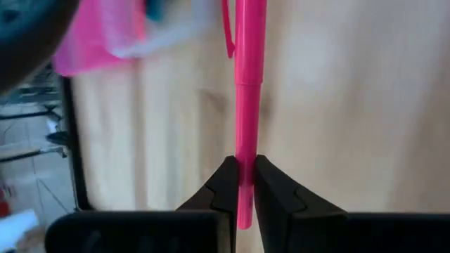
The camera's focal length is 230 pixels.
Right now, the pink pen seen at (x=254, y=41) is 2.3 in from the gripper tips.
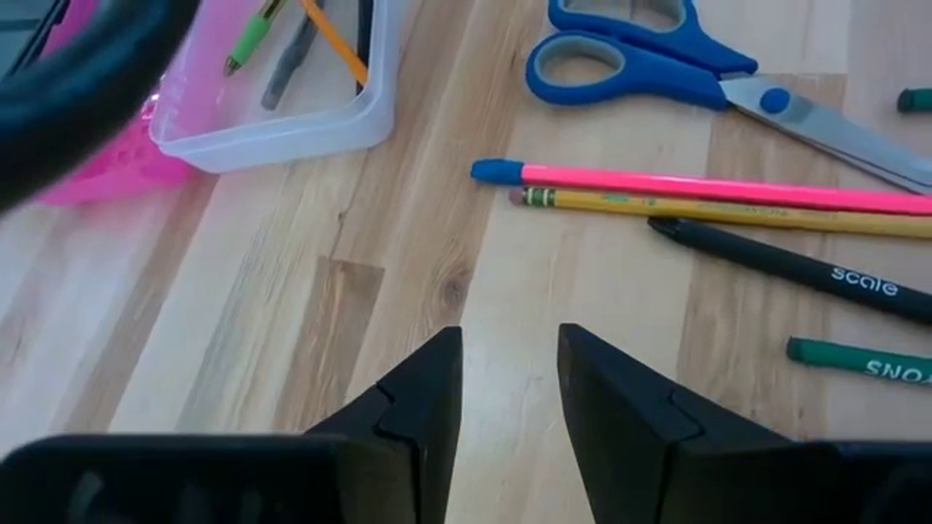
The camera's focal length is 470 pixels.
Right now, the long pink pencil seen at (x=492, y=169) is 4.9 in from the gripper tips.
